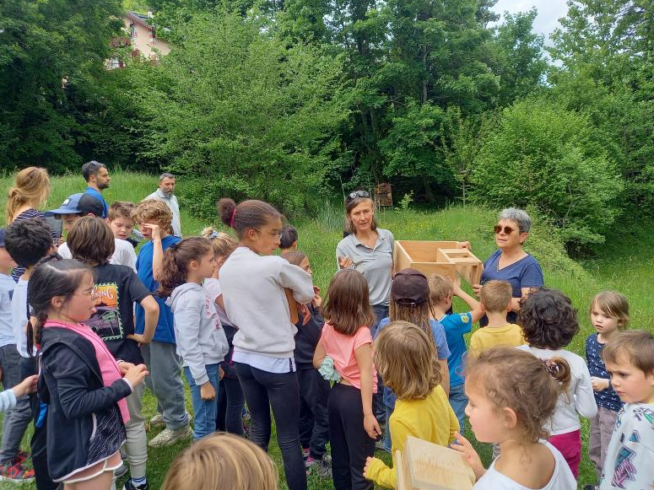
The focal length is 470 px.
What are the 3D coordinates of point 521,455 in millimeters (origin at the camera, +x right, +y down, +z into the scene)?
(667, 722, 1633)

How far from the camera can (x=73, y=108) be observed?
23.1m

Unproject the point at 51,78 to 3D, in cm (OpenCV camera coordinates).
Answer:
(-1231, -746, 2122)

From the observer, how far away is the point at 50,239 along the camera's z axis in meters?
3.20

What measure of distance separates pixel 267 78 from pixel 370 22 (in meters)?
10.9

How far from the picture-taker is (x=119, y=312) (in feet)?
10.3

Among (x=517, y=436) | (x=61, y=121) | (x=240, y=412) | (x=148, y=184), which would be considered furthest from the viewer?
(x=61, y=121)

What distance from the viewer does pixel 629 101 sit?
1884 cm

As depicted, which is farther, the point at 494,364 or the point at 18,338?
the point at 18,338

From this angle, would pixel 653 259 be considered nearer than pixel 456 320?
No

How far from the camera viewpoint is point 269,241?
285cm

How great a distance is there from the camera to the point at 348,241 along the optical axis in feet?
14.7

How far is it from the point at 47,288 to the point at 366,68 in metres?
23.6

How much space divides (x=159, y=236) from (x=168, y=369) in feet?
3.70

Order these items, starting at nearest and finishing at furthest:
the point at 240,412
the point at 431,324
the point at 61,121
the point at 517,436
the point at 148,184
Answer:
the point at 517,436 → the point at 431,324 → the point at 240,412 → the point at 148,184 → the point at 61,121

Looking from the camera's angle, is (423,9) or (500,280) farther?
(423,9)

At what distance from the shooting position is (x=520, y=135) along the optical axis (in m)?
14.5

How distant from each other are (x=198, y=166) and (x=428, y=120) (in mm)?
11800

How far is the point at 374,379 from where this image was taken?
2.91 meters

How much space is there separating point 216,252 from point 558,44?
1080 inches

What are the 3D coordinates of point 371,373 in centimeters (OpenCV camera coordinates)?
(26, 74, 275)

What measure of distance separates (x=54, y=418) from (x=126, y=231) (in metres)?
2.35

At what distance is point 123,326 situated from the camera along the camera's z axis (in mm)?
3202
